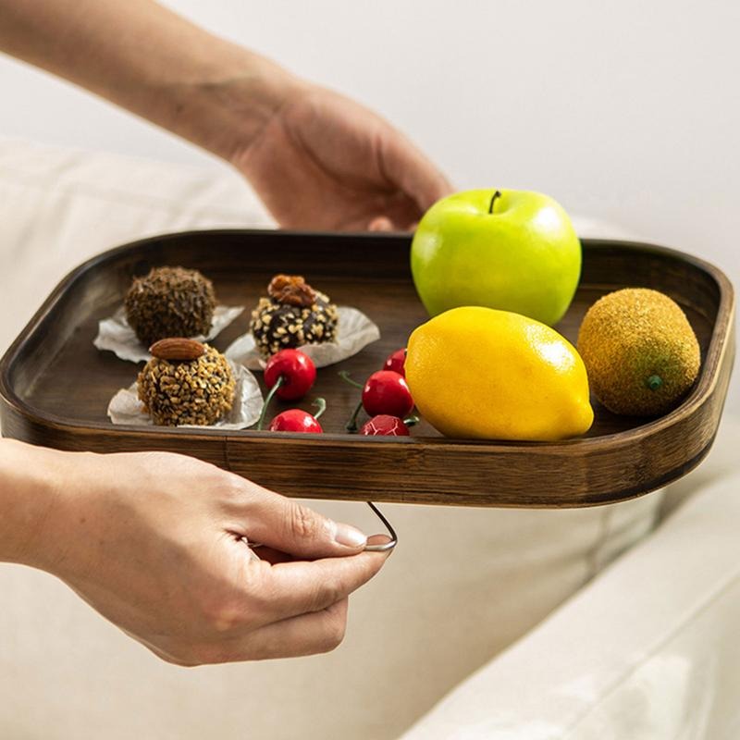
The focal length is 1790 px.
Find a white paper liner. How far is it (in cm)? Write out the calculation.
Pixel: (322, 352)
Opposite edges: (228, 358), (379, 330)
Apparent size = sqrt((379 - 228)^2 + (358 - 330)^2) = 154 px
True size: about 7.6 cm
Distance from the camera = focal length * true size / apparent size = 1790 * 7.6 / 154 = 88.3 cm
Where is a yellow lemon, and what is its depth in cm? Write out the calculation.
Pixel: (498, 376)
Opposite edges: (409, 352), (588, 402)
Apparent size = sqrt((588 - 409)^2 + (402 - 352)^2) = 186 px
True size: about 7.9 cm
Distance from the camera = focal length * true size / apparent size = 1790 * 7.9 / 186 = 76.0 cm
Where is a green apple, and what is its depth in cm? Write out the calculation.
Pixel: (498, 254)
Opposite edges: (411, 249), (579, 260)
Apparent size = sqrt((579 - 411)^2 + (260 - 249)^2) = 168 px
True size: about 8.1 cm
Distance from the camera = focal length * true size / apparent size = 1790 * 8.1 / 168 = 86.3 cm
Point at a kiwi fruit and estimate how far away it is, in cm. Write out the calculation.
Pixel: (638, 351)
Opposite edges: (615, 290), (661, 413)
Apparent size = sqrt((661 - 615)^2 + (413 - 290)^2) = 131 px
True size: about 5.8 cm
Distance from the camera = focal length * true size / apparent size = 1790 * 5.8 / 131 = 79.3 cm
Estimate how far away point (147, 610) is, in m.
0.76
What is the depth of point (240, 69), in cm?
112.6
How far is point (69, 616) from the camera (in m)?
1.18
